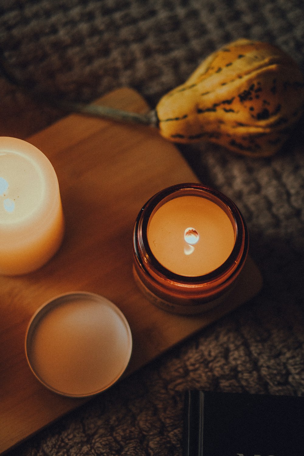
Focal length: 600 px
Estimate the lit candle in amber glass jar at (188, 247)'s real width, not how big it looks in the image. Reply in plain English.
Around 7.2 cm, I'd say.
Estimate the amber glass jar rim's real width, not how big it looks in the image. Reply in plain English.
Around 6.9 cm, I'd say.
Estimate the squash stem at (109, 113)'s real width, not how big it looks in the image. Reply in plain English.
Around 0.8 cm, I'd say.
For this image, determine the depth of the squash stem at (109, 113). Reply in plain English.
Looks like 45.4 cm.
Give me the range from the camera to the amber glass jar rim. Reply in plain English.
It's 38.1 cm away.
